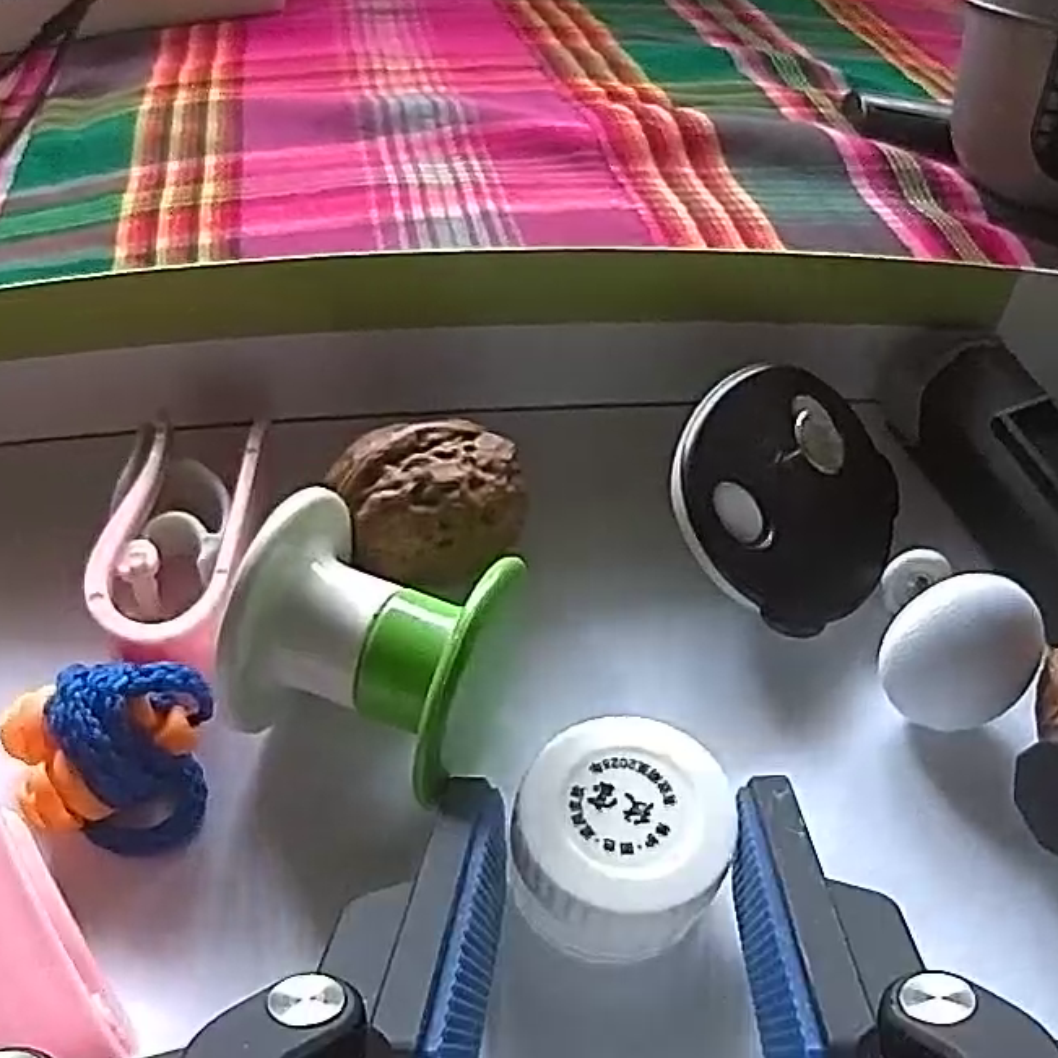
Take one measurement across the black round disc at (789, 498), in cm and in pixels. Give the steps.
Real size ≈ 3.9 cm
Edge pixels: (691, 416), (882, 575)
Size in the image = sqrt((882 - 691)^2 + (575 - 416)^2) = 249 px
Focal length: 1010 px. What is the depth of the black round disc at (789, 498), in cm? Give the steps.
Depth = focal length * real size / size in the image = 1010 * 3.9 / 249 = 15.8 cm
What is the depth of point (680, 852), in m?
0.110
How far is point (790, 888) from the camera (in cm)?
9.5
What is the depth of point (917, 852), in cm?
13.5
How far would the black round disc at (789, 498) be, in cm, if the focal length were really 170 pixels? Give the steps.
Depth = focal length * real size / size in the image = 170 * 3.9 / 249 = 2.7 cm
